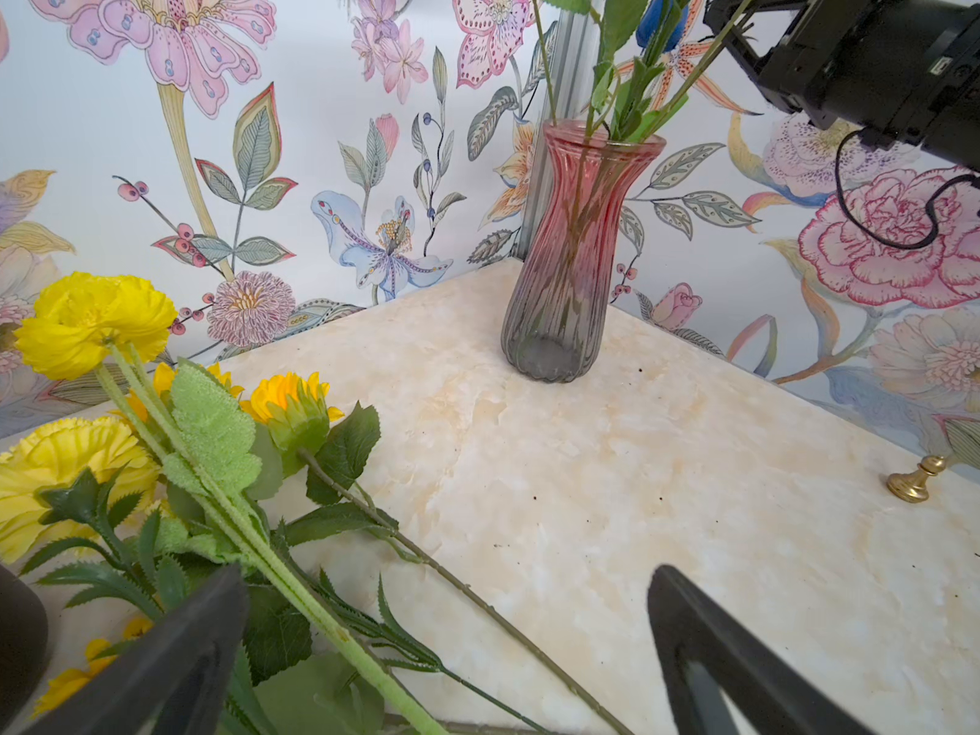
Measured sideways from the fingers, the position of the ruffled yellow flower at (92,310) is 0.188 m to the left.
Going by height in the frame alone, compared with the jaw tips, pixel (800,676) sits lower.
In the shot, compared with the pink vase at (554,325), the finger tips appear lower.
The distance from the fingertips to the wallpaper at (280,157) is 0.403 m.
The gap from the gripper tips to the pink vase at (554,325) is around 0.320 m.
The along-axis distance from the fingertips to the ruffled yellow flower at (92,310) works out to 0.143 m.
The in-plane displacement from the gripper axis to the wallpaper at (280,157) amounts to 0.158 m to the left and 0.071 m up.
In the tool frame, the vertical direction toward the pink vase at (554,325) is down.
